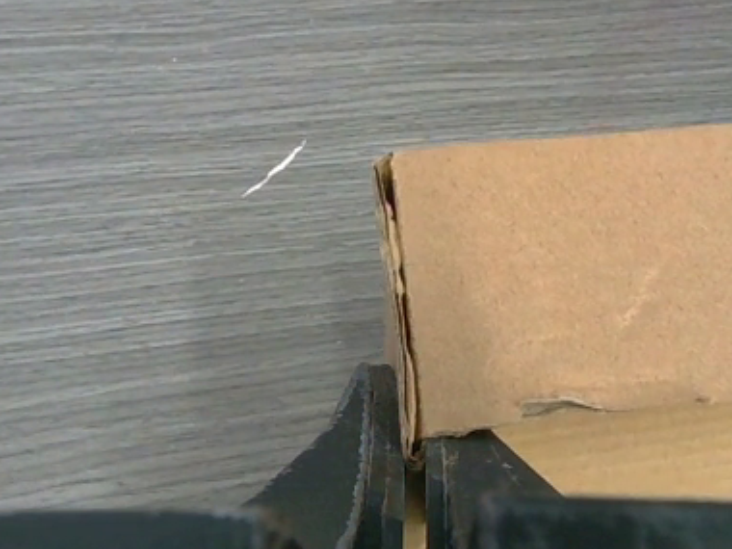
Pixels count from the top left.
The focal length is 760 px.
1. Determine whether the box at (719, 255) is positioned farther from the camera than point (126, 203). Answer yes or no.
no
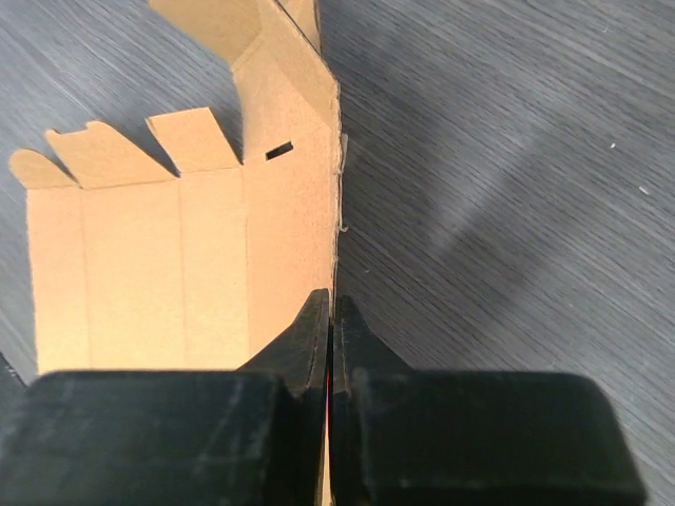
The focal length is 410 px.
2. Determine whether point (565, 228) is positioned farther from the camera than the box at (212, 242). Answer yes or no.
no
